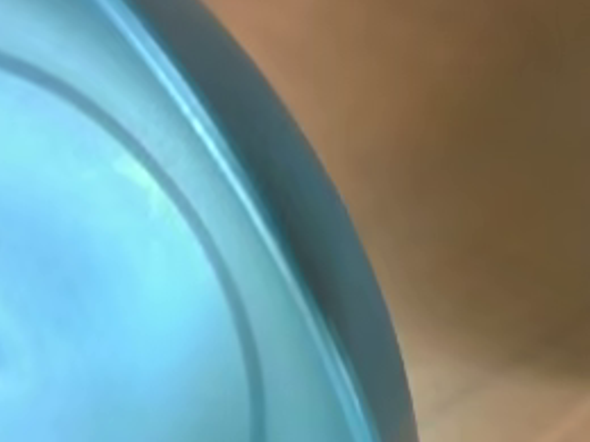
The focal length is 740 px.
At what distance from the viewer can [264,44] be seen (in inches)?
11.03

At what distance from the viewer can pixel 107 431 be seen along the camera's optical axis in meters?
0.124

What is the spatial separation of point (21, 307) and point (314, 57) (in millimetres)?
172

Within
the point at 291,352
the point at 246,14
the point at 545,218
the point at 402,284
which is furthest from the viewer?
the point at 246,14

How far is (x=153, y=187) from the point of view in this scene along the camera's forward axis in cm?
10.7

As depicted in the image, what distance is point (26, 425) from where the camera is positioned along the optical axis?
0.427 ft

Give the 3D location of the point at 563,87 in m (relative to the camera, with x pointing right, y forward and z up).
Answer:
(0.089, 0.232, 0.044)

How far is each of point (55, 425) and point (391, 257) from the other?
0.155 metres

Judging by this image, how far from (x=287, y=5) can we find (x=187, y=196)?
18.8 cm

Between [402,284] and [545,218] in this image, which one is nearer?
[545,218]

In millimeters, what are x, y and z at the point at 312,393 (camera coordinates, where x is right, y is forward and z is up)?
(3, 102, -23)

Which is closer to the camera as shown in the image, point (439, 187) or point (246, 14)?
point (439, 187)

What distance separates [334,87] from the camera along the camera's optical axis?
268 mm

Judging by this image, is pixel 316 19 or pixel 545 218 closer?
pixel 545 218

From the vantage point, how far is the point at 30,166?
0.116 meters

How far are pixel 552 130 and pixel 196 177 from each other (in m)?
0.167

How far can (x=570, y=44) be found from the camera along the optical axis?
0.230 metres

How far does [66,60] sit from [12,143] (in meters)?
0.019

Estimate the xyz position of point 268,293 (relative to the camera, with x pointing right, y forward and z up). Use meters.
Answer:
(-0.003, 0.101, -0.010)

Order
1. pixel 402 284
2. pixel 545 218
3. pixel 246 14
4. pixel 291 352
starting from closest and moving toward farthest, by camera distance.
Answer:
pixel 291 352 < pixel 545 218 < pixel 402 284 < pixel 246 14

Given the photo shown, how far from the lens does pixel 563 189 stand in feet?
0.767

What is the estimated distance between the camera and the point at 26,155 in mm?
115
